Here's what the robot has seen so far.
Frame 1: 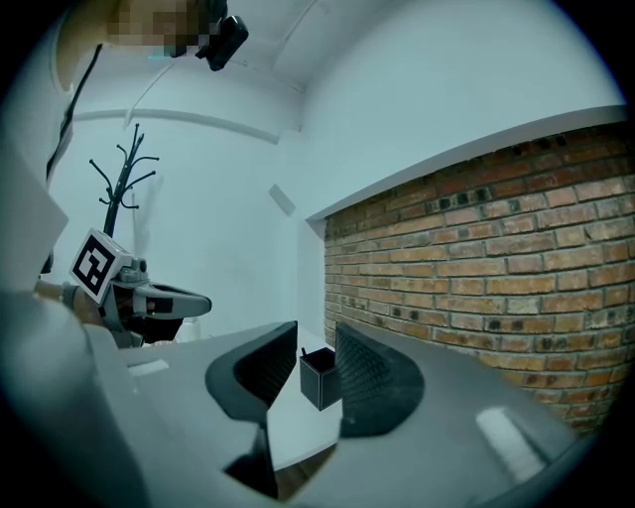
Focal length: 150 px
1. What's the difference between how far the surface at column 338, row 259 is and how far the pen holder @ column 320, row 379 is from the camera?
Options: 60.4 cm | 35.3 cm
60.4 cm
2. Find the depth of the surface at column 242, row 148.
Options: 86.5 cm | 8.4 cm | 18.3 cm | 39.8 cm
86.5 cm
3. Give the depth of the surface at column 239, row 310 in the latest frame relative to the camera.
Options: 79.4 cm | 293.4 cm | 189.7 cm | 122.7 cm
79.4 cm
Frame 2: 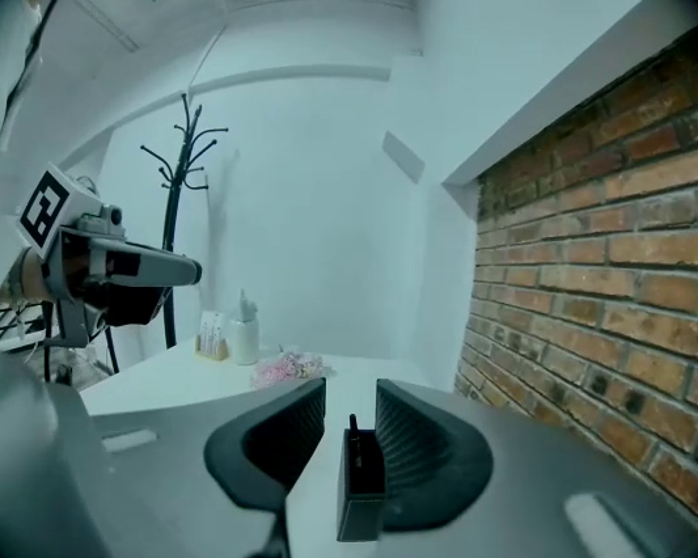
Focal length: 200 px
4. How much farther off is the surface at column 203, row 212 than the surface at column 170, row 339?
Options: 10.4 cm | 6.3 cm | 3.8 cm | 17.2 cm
17.2 cm
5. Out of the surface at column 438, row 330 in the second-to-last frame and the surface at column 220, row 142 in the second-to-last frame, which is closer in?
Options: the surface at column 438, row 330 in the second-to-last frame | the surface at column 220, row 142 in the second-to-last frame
the surface at column 438, row 330 in the second-to-last frame
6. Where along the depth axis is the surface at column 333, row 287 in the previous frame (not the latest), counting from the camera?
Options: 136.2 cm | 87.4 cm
87.4 cm
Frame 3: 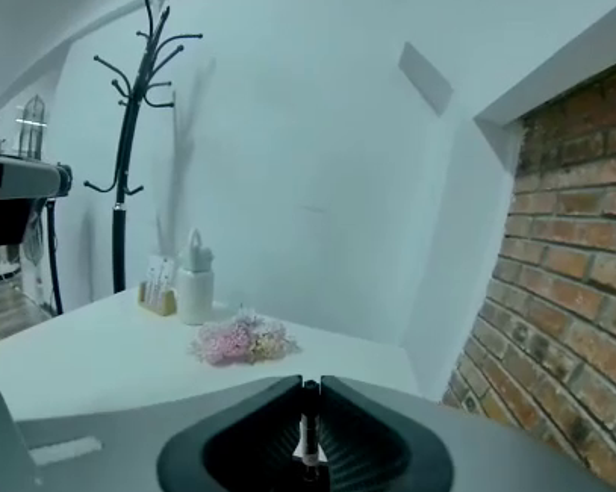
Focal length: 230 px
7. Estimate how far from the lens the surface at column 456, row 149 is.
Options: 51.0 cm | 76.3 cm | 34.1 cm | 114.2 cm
51.0 cm
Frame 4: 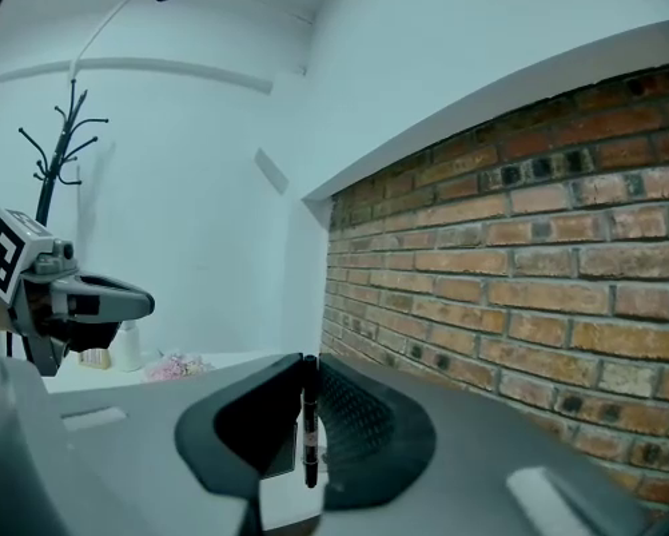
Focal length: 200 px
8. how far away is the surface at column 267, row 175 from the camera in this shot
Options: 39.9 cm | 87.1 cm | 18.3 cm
87.1 cm
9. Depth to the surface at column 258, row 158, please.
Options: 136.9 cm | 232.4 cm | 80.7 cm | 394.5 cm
80.7 cm
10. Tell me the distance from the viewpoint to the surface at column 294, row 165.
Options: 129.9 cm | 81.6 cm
81.6 cm
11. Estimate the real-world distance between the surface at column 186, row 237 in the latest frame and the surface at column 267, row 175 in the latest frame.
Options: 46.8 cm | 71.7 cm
46.8 cm
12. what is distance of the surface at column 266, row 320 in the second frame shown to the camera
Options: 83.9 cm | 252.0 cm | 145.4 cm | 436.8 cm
83.9 cm
